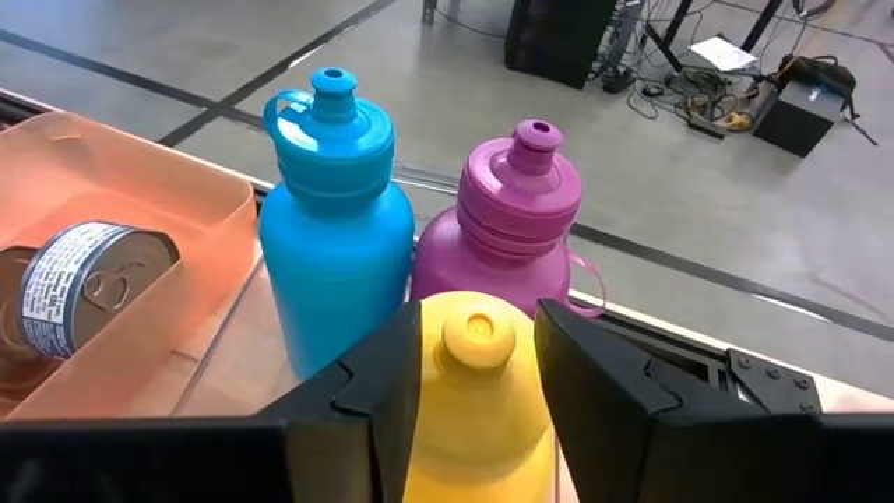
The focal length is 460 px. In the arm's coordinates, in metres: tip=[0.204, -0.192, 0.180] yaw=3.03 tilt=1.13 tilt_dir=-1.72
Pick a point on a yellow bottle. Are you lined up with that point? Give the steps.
Yellow bottle: pixel (475, 384)
Where the gripper would land if it went straight down: (488, 324)
Gap right in the picture ≈ -0.003 m
Gap up in the picture ≈ -0.014 m
Picture right, in the arm's axes = (cos(yaw), sin(yaw)) = (cos(3.03), sin(3.03)) = (-0.994, 0.111)
Picture up, in the arm's axes = (-sin(yaw), cos(yaw)) = (-0.111, -0.994)
Move = gap right × picture right + gap up × picture up = -0.003 × (-0.994, 0.111) + (-0.014) × (-0.111, -0.994) = (0.005, 0.014) m
Target = tip + move = (0.204, -0.192) + (0.005, 0.014) = (0.209, -0.178) m
Length of the move = √(0.005² + 0.014²) = 0.015 m
Lined up (within 0.02 m)? 0.015 < 0.02, so yes
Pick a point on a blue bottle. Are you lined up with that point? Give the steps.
Blue bottle: pixel (335, 239)
Where the gripper would land if it went straight down: (488, 324)
Gap right in the picture ≈ -0.052 m
Gap up in the picture ≈ 0.073 m
Picture right, in the arm's axes = (cos(yaw), sin(yaw)) = (cos(3.03), sin(3.03)) = (-0.994, 0.111)
Picture up, in the arm's axes = (-sin(yaw), cos(yaw)) = (-0.111, -0.994)
Move = gap right × picture right + gap up × picture up = -0.052 × (-0.994, 0.111) + 0.073 × (-0.111, -0.994) = (0.044, -0.078) m
Target = tip + move = (0.204, -0.192) + (0.044, -0.078) = (0.248, -0.270) m
Length of the move = √(0.044² + (-0.078)²) = 0.090 m
Lined up (within 0.02 m)? 0.090 ≥ 0.02, so no
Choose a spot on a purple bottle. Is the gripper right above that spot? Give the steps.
Purple bottle: pixel (510, 222)
Where the gripper would land if it went straight down: (488, 324)
Gap right in the picture ≈ 0.014 m
Gap up in the picture ≈ 0.060 m
Picture right, in the arm's axes = (cos(yaw), sin(yaw)) = (cos(3.03), sin(3.03)) = (-0.994, 0.111)
Picture up, in the arm's axes = (-sin(yaw), cos(yaw)) = (-0.111, -0.994)
Move = gap right × picture right + gap up × picture up = 0.014 × (-0.994, 0.111) + 0.060 × (-0.111, -0.994) = (-0.021, -0.058) m
Target = tip + move = (0.204, -0.192) + (-0.021, -0.058) = (0.183, -0.250) m
Length of the move = √((-0.021)² + (-0.058)²) = 0.062 m
Lined up (within 0.02 m)? 0.062 ≥ 0.02, so no
